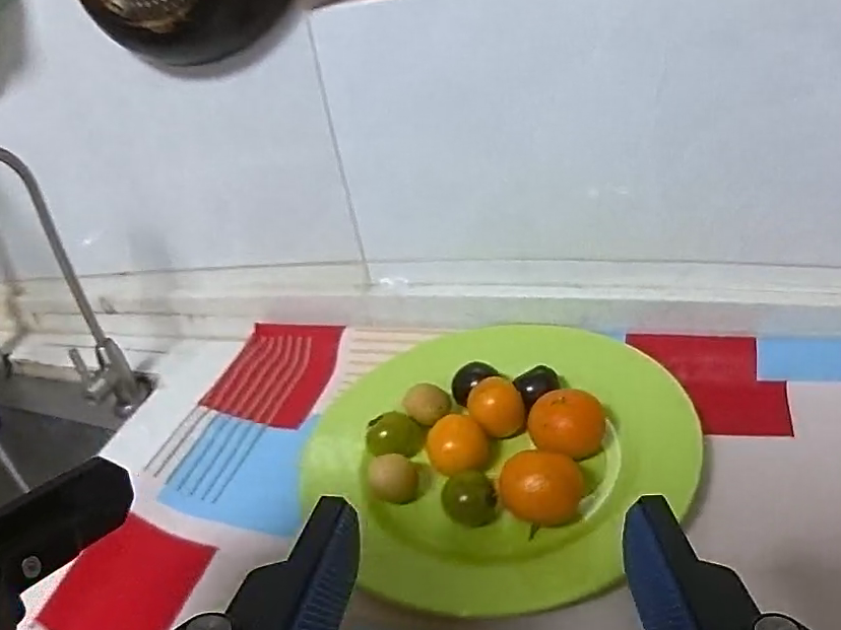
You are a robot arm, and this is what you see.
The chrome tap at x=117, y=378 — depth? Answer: Close to 18.2 in.
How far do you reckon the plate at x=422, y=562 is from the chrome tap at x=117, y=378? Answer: Somewhere around 13.5 in.
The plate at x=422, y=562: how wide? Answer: Something like 8.5 in.
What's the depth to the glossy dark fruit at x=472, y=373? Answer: Looks like 14.8 in.
